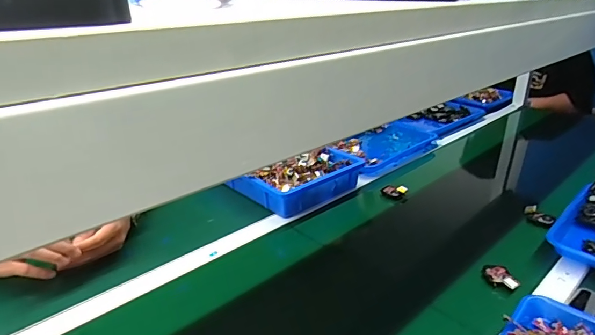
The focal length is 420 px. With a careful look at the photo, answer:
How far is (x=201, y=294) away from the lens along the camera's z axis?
2.310 feet

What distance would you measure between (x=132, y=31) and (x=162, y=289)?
60.8cm

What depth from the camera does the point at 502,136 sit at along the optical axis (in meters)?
1.599

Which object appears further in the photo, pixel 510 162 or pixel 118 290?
pixel 510 162

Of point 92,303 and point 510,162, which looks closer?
point 92,303

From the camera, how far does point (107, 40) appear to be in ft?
0.415

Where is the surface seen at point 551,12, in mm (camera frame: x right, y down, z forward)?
(211, -129, 349)

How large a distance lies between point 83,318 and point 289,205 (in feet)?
1.254

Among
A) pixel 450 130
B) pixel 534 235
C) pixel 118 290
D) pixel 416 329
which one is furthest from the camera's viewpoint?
pixel 450 130

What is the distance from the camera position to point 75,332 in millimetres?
569

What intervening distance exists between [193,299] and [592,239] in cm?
67.5

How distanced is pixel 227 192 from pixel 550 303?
0.605 meters

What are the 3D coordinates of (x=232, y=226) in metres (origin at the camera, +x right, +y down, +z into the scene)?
(-0.123, 0.113, 0.798)

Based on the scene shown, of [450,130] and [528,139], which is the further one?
[528,139]

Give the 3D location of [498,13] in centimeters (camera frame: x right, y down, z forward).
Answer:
(14.3, -10.9, 29.8)

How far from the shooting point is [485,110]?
1429mm

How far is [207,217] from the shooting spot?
811mm

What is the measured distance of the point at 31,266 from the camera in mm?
593

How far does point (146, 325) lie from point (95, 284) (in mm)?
108

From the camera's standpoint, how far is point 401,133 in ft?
3.935

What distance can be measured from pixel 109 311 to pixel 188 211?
0.250 m

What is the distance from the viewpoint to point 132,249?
726 mm

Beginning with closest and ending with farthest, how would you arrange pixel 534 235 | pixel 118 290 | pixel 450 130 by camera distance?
pixel 118 290 → pixel 534 235 → pixel 450 130
